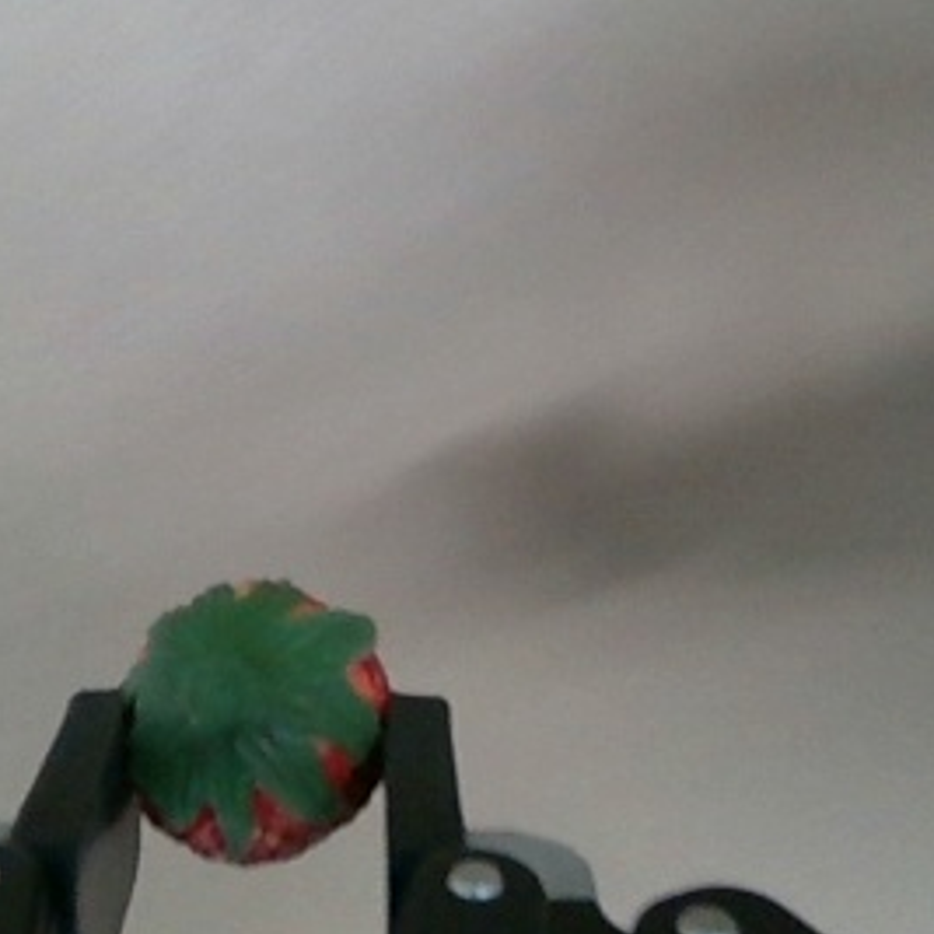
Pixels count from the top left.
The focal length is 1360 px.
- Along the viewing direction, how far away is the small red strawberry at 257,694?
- That's 0.148 m.
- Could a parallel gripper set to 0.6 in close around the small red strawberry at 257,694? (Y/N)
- N.
